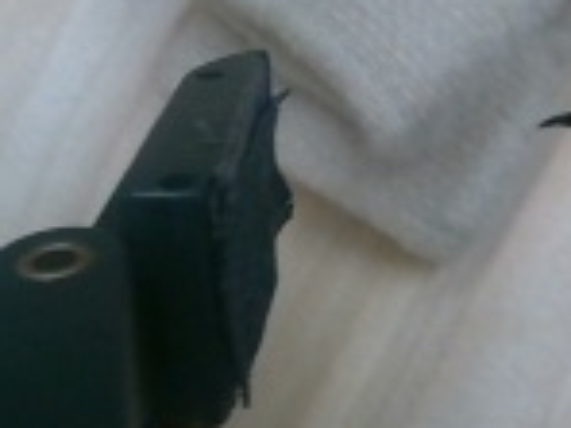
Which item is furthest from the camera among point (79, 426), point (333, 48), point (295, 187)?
point (295, 187)

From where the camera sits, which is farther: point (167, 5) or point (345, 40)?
point (167, 5)

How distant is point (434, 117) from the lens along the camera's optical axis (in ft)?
0.509

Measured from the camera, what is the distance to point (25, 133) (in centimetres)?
18.1

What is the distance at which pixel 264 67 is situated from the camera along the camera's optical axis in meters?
0.105

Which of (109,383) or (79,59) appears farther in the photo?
(79,59)

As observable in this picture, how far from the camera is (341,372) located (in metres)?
0.170

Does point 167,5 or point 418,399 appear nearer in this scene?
point 418,399

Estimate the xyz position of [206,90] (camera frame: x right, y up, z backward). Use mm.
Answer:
(-9, 15, -100)

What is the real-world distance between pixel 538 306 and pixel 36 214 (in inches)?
4.14

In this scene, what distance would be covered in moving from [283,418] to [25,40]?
0.098 m

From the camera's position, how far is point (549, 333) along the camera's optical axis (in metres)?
0.173

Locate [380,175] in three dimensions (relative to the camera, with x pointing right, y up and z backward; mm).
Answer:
(19, 8, -163)

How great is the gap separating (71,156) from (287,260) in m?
0.050

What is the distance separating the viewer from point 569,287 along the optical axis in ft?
0.575

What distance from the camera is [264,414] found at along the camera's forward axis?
0.167 m

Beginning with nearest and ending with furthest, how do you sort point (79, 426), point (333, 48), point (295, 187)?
1. point (79, 426)
2. point (333, 48)
3. point (295, 187)

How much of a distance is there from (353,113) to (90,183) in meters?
0.059

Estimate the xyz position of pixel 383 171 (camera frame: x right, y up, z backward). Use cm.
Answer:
(1.9, 0.8, -16.3)

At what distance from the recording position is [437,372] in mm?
170

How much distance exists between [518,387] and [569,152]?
0.053 meters

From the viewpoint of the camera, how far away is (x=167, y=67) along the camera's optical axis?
18.6 centimetres

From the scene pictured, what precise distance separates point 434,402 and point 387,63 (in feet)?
0.224
